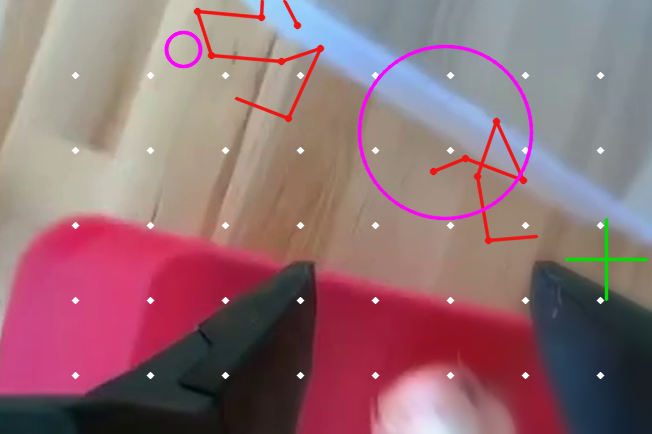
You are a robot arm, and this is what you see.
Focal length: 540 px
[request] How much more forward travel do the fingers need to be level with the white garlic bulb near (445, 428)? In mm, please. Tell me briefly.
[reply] Approx. 34 mm.
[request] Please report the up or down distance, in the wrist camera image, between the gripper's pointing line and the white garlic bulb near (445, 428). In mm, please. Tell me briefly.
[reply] 68 mm down in the wrist view.
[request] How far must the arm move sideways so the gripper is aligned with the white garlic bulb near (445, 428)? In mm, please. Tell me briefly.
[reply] 9 mm right to line up with the white garlic bulb near (445, 428).
